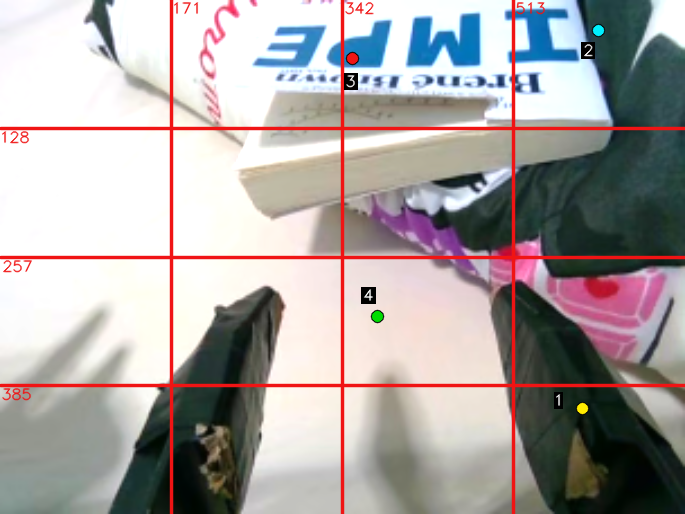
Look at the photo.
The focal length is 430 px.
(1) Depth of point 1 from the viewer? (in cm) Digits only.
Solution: 6.6
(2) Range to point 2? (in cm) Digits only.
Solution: 16.0
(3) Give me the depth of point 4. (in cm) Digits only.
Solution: 21.4
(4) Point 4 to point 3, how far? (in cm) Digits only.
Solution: 11.9
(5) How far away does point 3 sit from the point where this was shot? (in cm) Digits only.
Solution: 18.7
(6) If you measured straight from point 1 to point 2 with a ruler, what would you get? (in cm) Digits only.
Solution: 15.3
